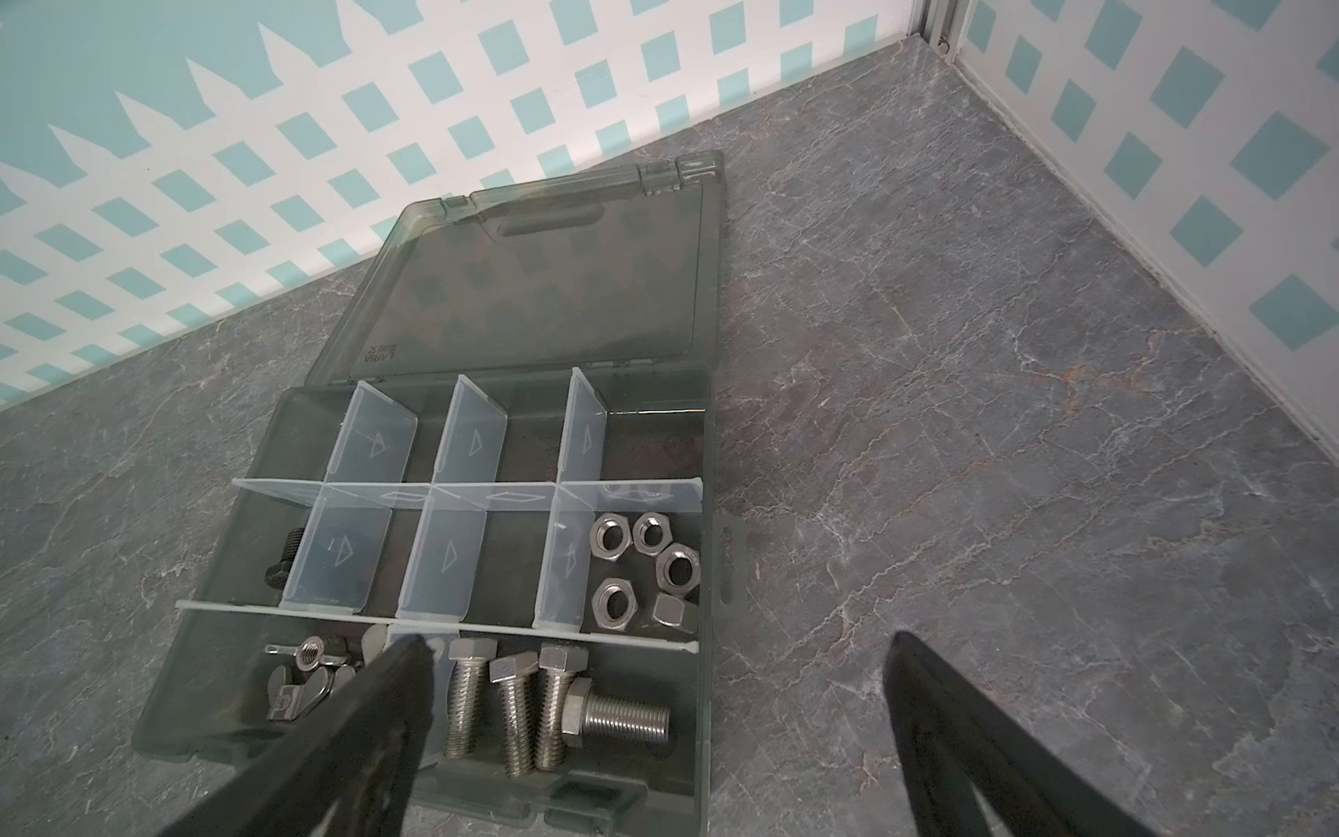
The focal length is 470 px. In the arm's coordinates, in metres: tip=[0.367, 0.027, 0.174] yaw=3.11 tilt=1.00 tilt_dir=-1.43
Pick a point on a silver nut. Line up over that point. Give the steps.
Silver nut: pixel (616, 585)
Where the gripper would land: (735, 675)
Error right in the picture ~ -0.057 m
Error up in the picture ~ 0.040 m
Picture right, in the arm's axes = (cos(yaw), sin(yaw)) = (cos(3.11), sin(3.11)) = (-1.000, 0.032)
Picture up, in the arm's axes = (-sin(yaw), cos(yaw)) = (-0.032, -1.000)
Move = error right * picture right + error up * picture up = -0.057 * (-1.000, 0.032) + 0.040 * (-0.032, -1.000) = (0.056, -0.042) m
Target = tip + move = (0.367, 0.027) + (0.056, -0.042) = (0.423, -0.015) m
Distance to move = sqrt(0.056**2 + (-0.042)**2) = 0.070 m
Lined up before the move (within 0.02 m)? 0.070 >= 0.02, so no
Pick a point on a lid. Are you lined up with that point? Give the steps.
Lid: pixel (565, 271)
Where the gripper would land: (735, 675)
Error right in the picture ~ -0.109 m
Error up in the picture ~ 0.264 m
Picture right, in the arm's axes = (cos(yaw), sin(yaw)) = (cos(3.11), sin(3.11)) = (-1.000, 0.032)
Picture up, in the arm's axes = (-sin(yaw), cos(yaw)) = (-0.032, -1.000)
Move = error right * picture right + error up * picture up = -0.109 * (-1.000, 0.032) + 0.264 * (-0.032, -1.000) = (0.101, -0.267) m
Target = tip + move = (0.367, 0.027) + (0.101, -0.267) = (0.468, -0.240) m
Distance to move = sqrt(0.101**2 + (-0.267)**2) = 0.285 m
Lined up (within 0.02 m)? 0.285 >= 0.02, so no
